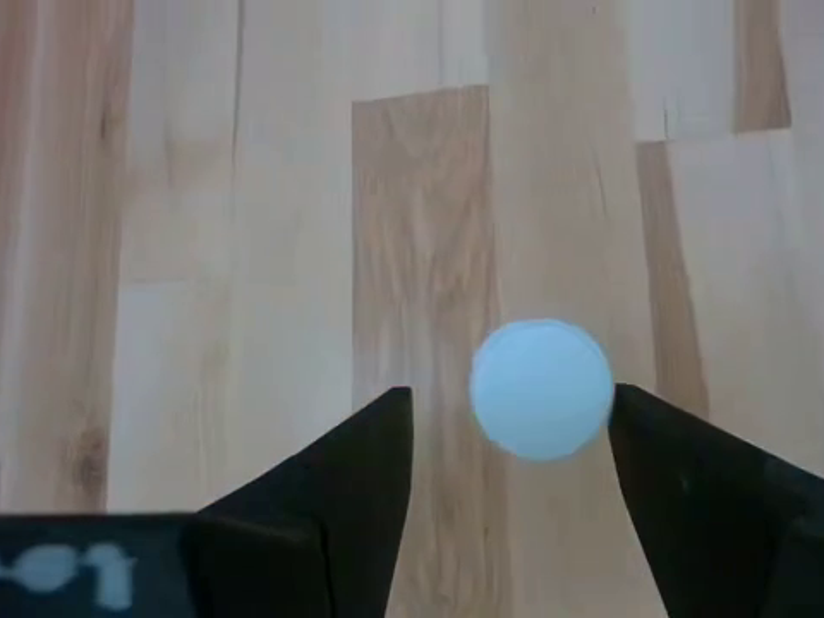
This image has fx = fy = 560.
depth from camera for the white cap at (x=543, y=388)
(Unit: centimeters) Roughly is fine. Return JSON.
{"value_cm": 11}
